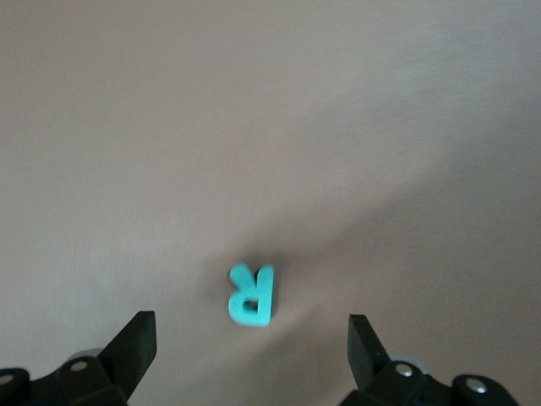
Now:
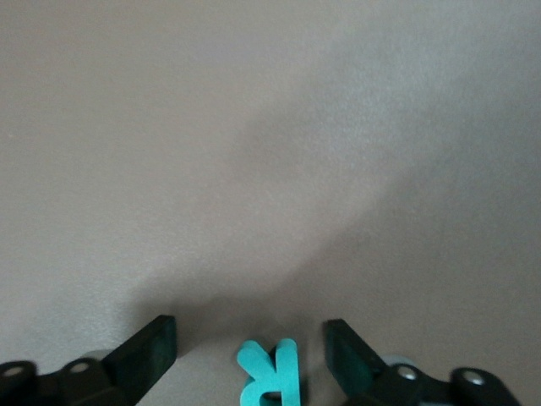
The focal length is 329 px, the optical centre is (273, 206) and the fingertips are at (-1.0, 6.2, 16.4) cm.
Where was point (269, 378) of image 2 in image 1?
[250, 291]
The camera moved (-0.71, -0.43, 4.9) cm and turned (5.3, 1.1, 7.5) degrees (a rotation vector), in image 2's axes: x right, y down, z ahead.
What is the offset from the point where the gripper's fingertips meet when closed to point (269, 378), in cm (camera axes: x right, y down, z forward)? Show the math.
Match in image 1: (250, 291)
Lens distortion: small
Without the rotation = (250, 291) rotated by (-5.3, -1.1, -7.5) degrees = (257, 327)
Parallax in y = 327 - 378 = -51 px
Pixels from centre = 327 - 206 = 121 px
Depth = (focal length * move down - pixels from centre * move ahead) / parallax = (329 * (-0.43) - 121 * 4.9) / (-51) = (-141.47 - 592.9) / (-51) = -734.37 / (-51) = 14.4 cm
Right of the camera = (x - centre x) * depth / focal length = (269 - 273) * 14.4 / 329 = -0.2 cm
Down from the camera = (y - centre y) * depth / focal length = (378 - 206) * 14.4 / 329 = 7.5 cm
Offset = (right, down, depth) - fingertips = (-0.2, 7.5, 14.4) - (-1.0, 6.2, 16.4) = (0.8, 1.3, -2.0) cm
Is that point where the fingertips would close? maybe
